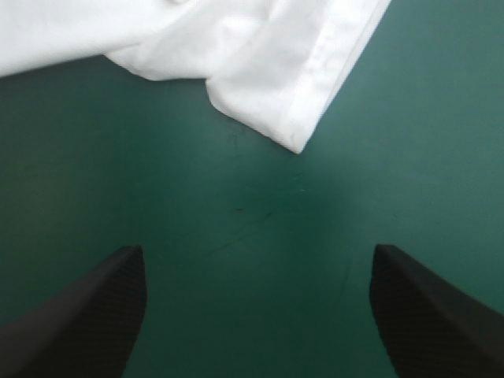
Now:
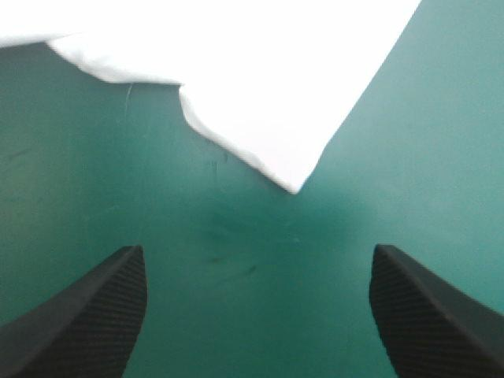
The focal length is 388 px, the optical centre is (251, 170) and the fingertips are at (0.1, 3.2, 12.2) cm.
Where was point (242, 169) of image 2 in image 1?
[256, 138]
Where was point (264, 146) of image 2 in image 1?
[273, 118]
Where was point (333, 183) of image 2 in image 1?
[329, 146]
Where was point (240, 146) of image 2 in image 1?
[254, 120]
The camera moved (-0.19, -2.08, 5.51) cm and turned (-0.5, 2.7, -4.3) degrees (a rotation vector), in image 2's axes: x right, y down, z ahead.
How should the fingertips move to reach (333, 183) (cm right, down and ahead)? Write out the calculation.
Match in image 1: (329, 146)
Lens distortion: small
Without the rotation = (329, 146) rotated by (0.5, -2.7, 4.3) degrees = (312, 148)
Disparity in y = 148 − 183 = -35 px
Pixels from centre = 148 − 170 = -22 px
Depth = (focal length × move down − pixels from centre × move ahead) / disparity = (388 × (-2.08) − (-22) × 5.51) / (-35) = (-807.04 − (-121.22)) / (-35) = -685.82 / (-35) = 19.6 cm
Right of the camera = (x − centre x) × depth / focal length = (333 − 251) × 19.6 / 388 = 4.1 cm
Down from the camera = (y − centre y) × depth / focal length = (183 − 170) × 19.6 / 388 = 0.7 cm
Offset = (right, down, depth) − fingertips = (4.1, 0.7, 19.6) − (0.1, 3.2, 12.2) = (4.0, -2.5, 7.4) cm
If I closed now, would that point be between the fingertips? no
